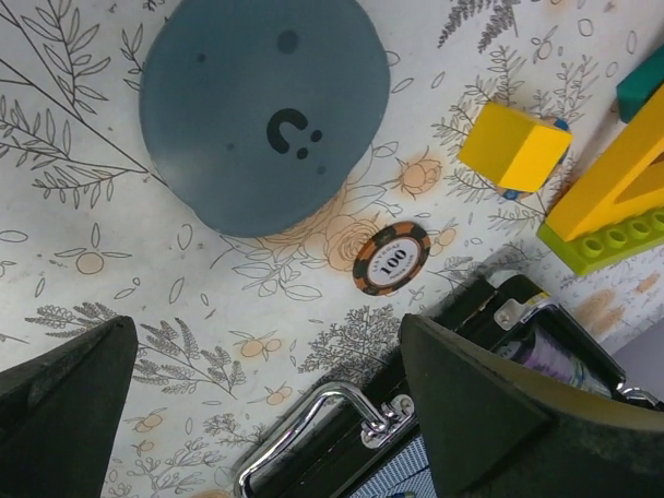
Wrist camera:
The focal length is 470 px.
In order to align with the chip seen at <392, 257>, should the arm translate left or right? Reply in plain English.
Should be right.
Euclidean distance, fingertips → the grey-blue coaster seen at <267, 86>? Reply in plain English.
The grey-blue coaster is 7.4cm away.
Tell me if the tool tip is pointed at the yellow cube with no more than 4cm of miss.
No
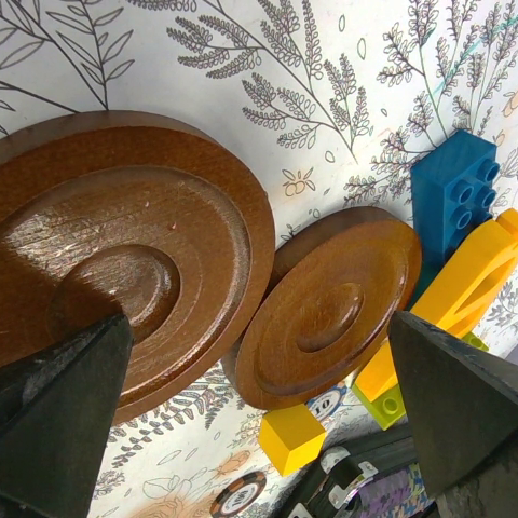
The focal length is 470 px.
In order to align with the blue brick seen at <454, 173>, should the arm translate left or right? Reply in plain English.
Should be right.
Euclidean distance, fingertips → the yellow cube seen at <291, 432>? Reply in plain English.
The yellow cube seen at <291, 432> is 11.9cm away.
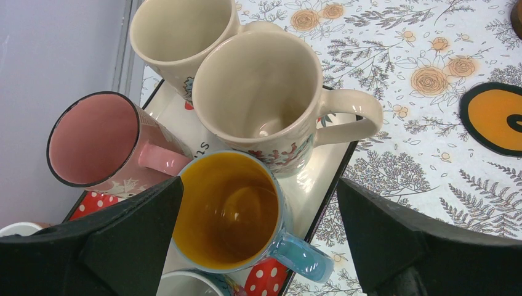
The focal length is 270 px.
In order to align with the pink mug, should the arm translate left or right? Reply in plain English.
Should be left.
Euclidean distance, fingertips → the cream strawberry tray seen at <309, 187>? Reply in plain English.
The cream strawberry tray is 15.1cm away.
